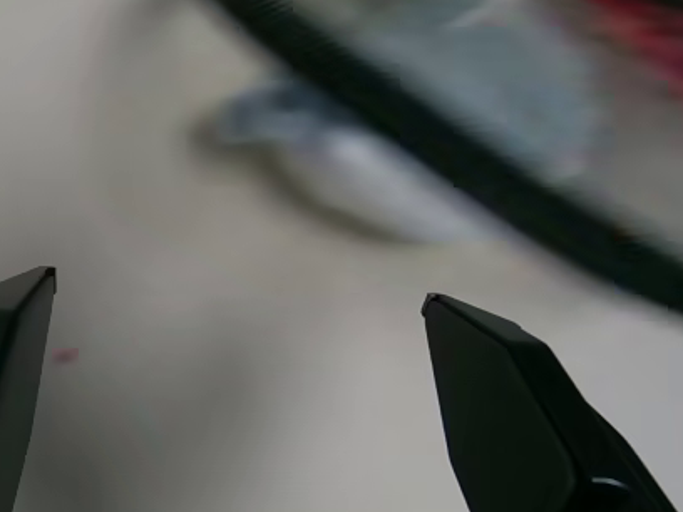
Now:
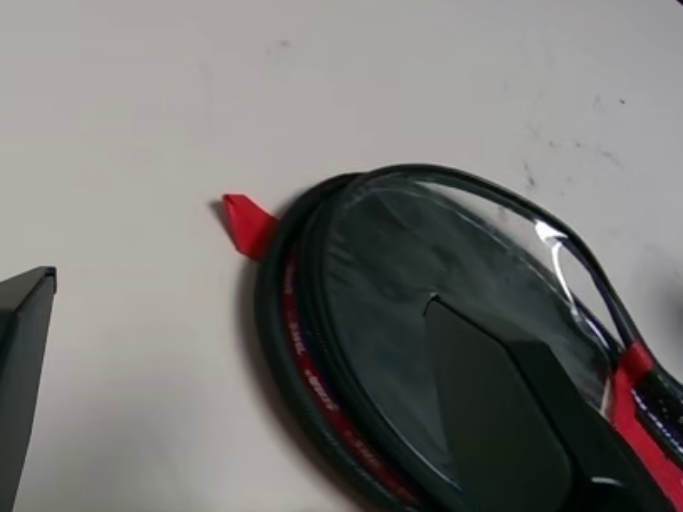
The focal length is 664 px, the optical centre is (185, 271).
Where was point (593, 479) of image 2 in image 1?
on the gripper
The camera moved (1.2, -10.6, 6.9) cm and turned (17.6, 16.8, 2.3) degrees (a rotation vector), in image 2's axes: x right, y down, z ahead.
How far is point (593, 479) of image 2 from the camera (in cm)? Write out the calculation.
Match in image 1: it moves with the camera, so can't triangulate
Estimated depth ≈ 7.8 cm
